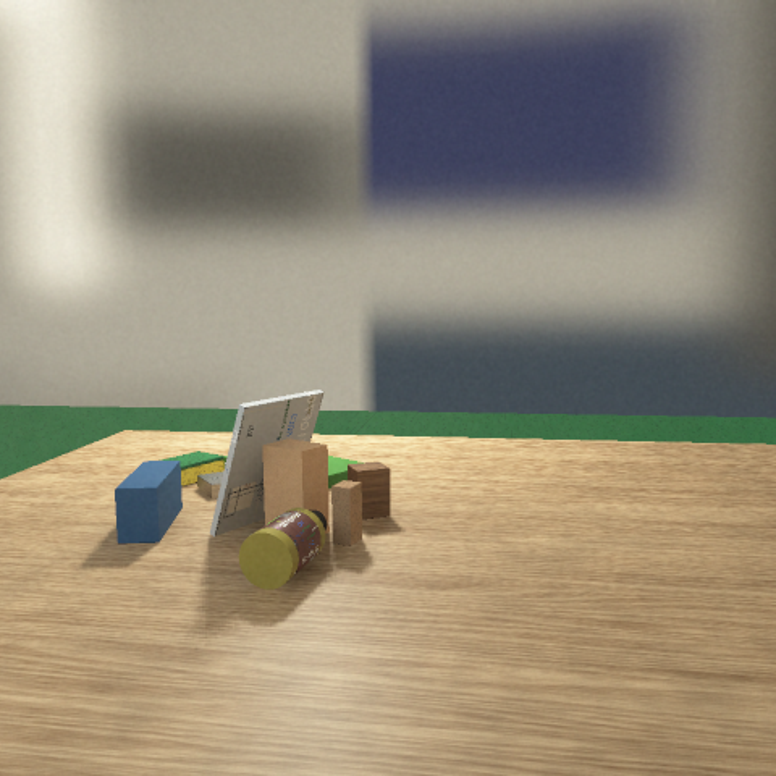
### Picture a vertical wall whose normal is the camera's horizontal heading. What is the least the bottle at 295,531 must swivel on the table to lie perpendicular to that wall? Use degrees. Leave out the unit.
17

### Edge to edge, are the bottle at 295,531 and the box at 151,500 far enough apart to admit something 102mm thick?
yep

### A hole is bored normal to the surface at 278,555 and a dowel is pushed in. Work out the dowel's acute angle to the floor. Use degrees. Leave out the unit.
1

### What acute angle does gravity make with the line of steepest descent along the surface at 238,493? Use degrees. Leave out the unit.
20

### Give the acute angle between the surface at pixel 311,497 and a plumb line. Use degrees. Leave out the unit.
0

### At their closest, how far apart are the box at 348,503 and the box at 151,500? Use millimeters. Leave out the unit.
194

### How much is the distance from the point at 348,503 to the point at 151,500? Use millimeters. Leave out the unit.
220

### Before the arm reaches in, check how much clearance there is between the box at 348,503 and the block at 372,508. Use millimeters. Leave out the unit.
60

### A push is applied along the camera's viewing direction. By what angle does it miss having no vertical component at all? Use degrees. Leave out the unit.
8

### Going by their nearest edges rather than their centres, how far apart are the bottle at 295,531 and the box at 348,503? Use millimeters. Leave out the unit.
17

